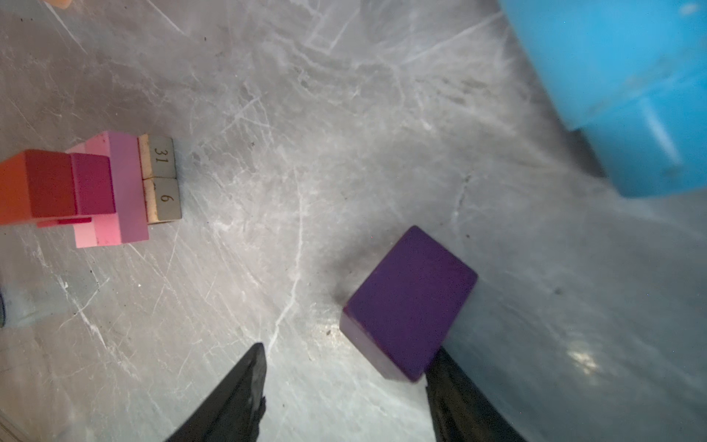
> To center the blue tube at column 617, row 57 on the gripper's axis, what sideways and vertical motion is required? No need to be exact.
right by 57 mm; up by 92 mm
